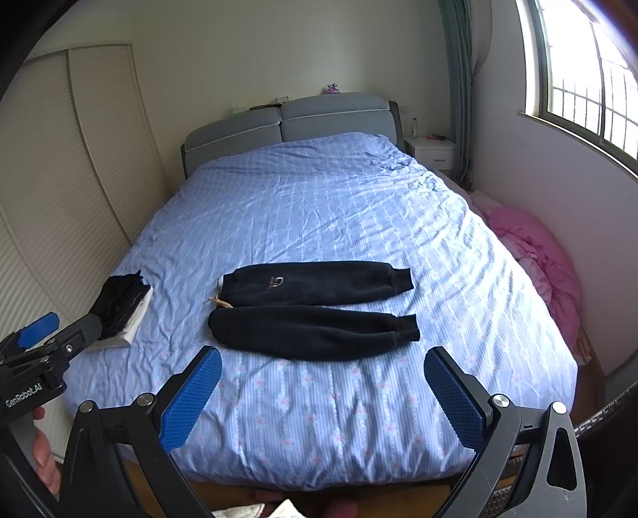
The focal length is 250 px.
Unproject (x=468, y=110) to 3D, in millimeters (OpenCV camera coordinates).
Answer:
(1216, -1354, 1423)

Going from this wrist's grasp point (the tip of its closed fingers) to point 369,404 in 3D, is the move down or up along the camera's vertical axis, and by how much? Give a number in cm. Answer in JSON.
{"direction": "down", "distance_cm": 22.1}

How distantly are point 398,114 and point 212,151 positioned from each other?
5.349 feet

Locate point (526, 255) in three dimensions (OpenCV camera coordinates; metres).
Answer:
(1.128, -0.101, 0.996)

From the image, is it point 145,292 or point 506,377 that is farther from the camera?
point 145,292

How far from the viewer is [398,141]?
1.780 m

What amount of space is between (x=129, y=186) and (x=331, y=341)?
2.286m

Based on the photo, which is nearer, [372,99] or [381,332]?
[381,332]

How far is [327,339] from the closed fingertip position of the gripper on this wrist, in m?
0.405

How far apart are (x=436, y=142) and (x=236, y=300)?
7.359 ft

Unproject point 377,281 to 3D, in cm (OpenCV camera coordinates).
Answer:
(14.2, 2.0, 61.9)

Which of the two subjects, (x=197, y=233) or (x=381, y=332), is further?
(x=197, y=233)

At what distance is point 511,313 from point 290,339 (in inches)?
22.35

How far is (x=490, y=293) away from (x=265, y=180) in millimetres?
1242

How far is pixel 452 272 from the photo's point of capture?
2.038ft

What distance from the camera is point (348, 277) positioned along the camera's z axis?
64.5 cm

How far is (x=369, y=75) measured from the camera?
1631 millimetres

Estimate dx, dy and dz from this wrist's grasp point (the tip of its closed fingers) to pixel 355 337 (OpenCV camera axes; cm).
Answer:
(6.8, 9.9, 37.2)

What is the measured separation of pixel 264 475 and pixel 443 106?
278.9cm

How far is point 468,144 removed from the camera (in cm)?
164.3

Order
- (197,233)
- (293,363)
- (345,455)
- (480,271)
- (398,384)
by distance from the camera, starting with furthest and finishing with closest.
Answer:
1. (197,233)
2. (480,271)
3. (293,363)
4. (398,384)
5. (345,455)

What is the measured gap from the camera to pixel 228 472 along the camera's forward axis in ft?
1.222

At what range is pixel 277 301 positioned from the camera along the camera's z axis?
61.3 cm

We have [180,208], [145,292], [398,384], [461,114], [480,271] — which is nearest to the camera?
[398,384]

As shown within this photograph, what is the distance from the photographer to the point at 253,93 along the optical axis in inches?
67.46

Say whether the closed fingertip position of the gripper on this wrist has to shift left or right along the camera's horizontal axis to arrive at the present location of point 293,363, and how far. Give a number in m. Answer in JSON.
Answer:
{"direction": "left", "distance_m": 0.067}

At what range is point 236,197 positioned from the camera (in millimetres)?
1188
